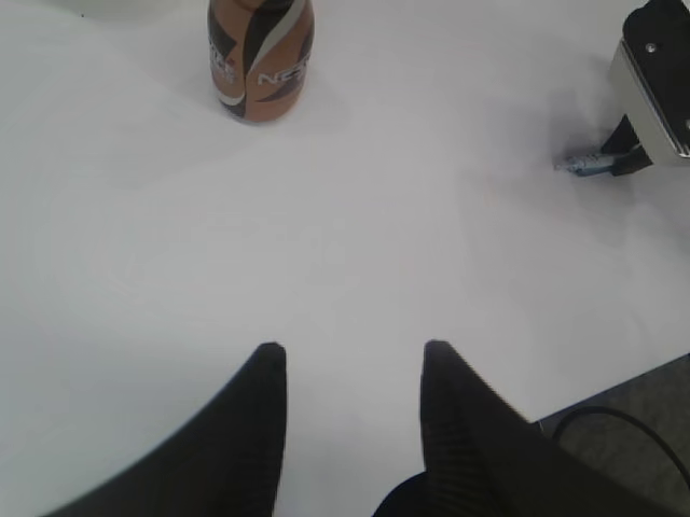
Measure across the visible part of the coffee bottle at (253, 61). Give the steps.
Physical span ≈ 5.5 cm
Endpoints: (209, 61), (307, 61)
Span in pixels = 307 − 209 = 98 px
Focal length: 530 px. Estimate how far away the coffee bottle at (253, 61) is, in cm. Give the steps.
Depth = focal length × physical span ÷ span in pixels = 530 × 5.5 ÷ 98 = 29.7 cm
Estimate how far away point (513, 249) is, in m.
0.371
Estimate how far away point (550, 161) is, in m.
0.392
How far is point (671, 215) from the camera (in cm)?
40.3
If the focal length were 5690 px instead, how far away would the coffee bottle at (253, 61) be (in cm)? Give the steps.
Depth = focal length × physical span ÷ span in pixels = 5690 × 5.5 ÷ 98 = 319.3 cm
